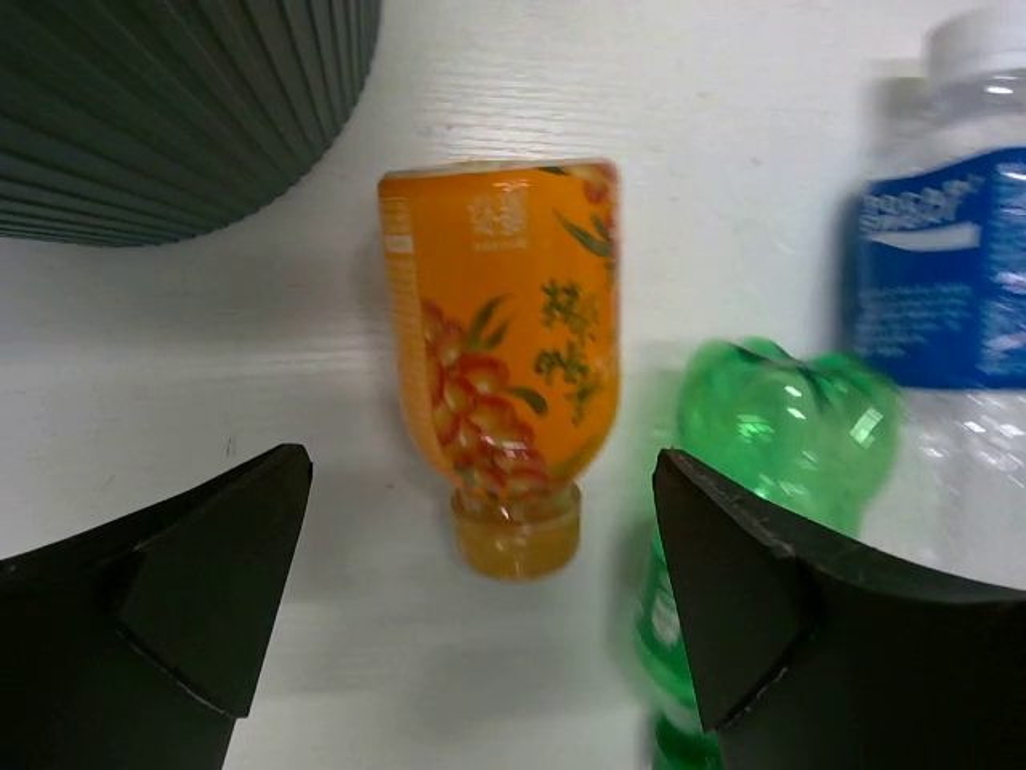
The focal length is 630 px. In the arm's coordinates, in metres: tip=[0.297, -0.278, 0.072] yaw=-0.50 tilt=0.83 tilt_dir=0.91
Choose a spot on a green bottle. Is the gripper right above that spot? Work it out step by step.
Green bottle: at (786, 424)
Spot straight below the gripper: (474, 455)
Offset right in the picture: about 0.084 m
Offset up in the picture: about 0.006 m
Picture right, in the arm's axes = (cos(yaw), sin(yaw)) = (cos(-0.50), sin(-0.50)) = (0.878, -0.479)
Picture up, in the arm's axes = (-sin(yaw), cos(yaw)) = (0.479, 0.878)
Move = offset right * picture right + offset up * picture up = 0.084 * (0.878, -0.479) + 0.006 * (0.479, 0.878) = (0.077, -0.035) m
Goal = tip + move = (0.297, -0.278) + (0.077, -0.035) = (0.374, -0.313) m
Distance to move = sqrt(0.077^2 + (-0.035)^2) = 0.085 m
Lined up (within 0.02 m)? 0.085 >= 0.02, so no
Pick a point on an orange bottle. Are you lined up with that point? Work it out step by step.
Orange bottle: at (500, 355)
Spot straight below the gripper: (474, 455)
Offset right in the picture: about 0.006 m
Offset up in the picture: about 0.025 m
Picture right, in the arm's axes = (cos(yaw), sin(yaw)) = (cos(-0.50), sin(-0.50)) = (0.878, -0.479)
Picture up, in the arm's axes = (-sin(yaw), cos(yaw)) = (0.479, 0.878)
Move = offset right * picture right + offset up * picture up = 0.006 * (0.878, -0.479) + 0.025 * (0.479, 0.878) = (0.017, 0.019) m
Goal = tip + move = (0.297, -0.278) + (0.017, 0.019) = (0.314, -0.259) m
Distance to move = sqrt(0.017^2 + 0.019^2) = 0.025 m
Lined up (within 0.02 m)? 0.025 >= 0.02, so no
